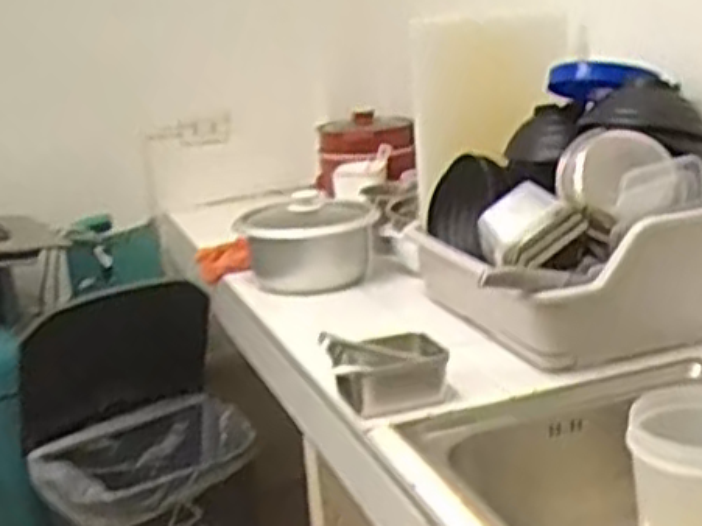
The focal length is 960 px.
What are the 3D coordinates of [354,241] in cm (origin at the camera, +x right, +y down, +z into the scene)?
(0.5, -3.5, 159.5)

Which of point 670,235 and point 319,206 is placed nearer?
point 670,235

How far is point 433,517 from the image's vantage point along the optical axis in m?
0.930

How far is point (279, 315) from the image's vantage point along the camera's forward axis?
1563 mm

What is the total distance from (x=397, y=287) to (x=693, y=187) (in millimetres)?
641

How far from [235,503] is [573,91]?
954mm

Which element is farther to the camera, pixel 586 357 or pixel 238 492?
pixel 238 492

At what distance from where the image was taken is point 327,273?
158.7 cm

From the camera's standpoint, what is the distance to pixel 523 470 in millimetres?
1127

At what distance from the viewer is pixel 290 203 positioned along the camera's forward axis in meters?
1.519

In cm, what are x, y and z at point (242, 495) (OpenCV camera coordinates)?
(-20.1, 42.9, 176.9)

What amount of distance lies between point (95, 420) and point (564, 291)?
3.541ft

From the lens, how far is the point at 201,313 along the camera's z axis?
6.075 ft

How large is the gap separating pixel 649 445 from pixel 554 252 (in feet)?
0.898

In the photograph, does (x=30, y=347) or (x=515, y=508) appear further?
(x=30, y=347)

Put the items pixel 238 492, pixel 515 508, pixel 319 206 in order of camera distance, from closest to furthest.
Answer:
1. pixel 515 508
2. pixel 319 206
3. pixel 238 492

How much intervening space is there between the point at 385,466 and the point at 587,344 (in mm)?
321

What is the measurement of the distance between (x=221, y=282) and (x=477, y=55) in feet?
1.837

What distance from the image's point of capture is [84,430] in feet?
6.138

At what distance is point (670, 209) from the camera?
3.858 feet

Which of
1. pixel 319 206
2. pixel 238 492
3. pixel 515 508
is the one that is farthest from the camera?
pixel 238 492

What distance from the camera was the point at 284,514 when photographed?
1.838m

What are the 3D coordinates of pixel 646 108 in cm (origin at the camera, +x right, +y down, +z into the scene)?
(38.2, -20.0, 124.7)
